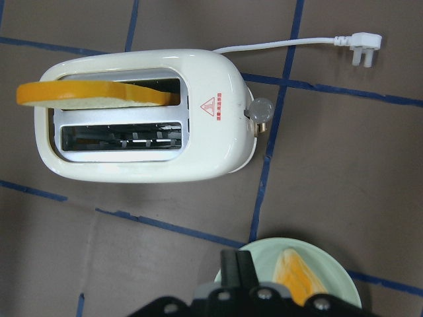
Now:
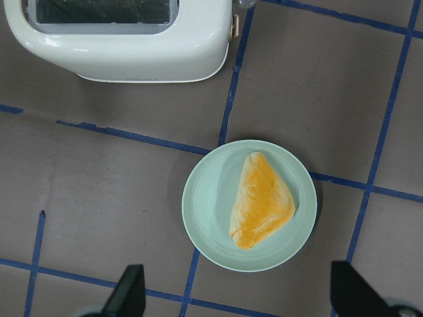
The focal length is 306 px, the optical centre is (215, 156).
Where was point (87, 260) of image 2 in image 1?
out of view
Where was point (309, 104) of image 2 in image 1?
[351, 196]
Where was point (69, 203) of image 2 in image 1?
[105, 289]
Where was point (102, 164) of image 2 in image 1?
[135, 252]
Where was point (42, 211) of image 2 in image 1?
[81, 295]
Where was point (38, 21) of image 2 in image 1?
[63, 149]
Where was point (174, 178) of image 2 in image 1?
[205, 270]
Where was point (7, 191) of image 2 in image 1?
[52, 272]
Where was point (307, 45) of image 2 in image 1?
[346, 132]
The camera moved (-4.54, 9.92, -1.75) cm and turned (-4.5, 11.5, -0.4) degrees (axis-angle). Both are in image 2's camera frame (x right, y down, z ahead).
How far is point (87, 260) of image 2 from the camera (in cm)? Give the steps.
Same point in image 1: out of view, so can't triangulate
Estimated depth ≈ 48.1 cm
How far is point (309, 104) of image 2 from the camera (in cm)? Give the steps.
Same point in image 1: (351, 196)
Lens distortion: small
With the camera's turn undone = (351, 196) rotated by (4.5, -11.5, 0.4) degrees = (282, 171)
Disparity in y = 171 − 104 = 67 px
Pixels from centre = 171 − 156 = 15 px
Depth = (focal length × move down − pixels from centre × move ahead) ÷ disparity = (306 × 9.92 − 15 × (-1.75)) ÷ 67 = (3035.52 − (-26.25)) ÷ 67 = 3061.77 ÷ 67 = 45.7 cm
